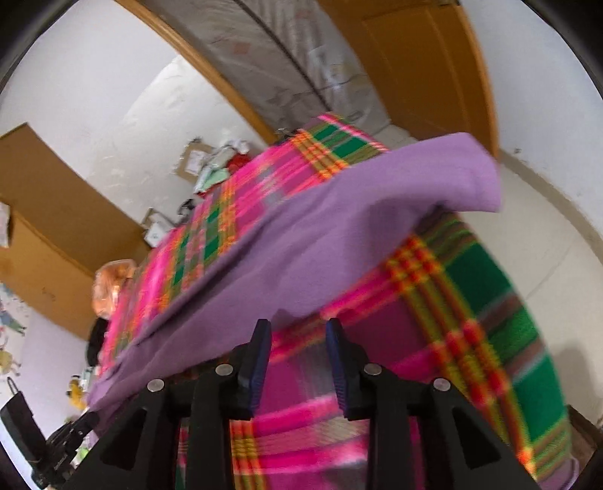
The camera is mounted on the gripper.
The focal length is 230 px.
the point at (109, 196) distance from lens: 1057 millimeters
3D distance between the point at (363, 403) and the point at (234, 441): 116 millimeters
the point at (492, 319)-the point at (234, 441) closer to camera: the point at (492, 319)
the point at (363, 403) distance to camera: 65 millimeters
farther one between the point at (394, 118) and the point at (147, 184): the point at (394, 118)
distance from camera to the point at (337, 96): 1232 millimeters
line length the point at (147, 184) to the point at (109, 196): 312 millimeters
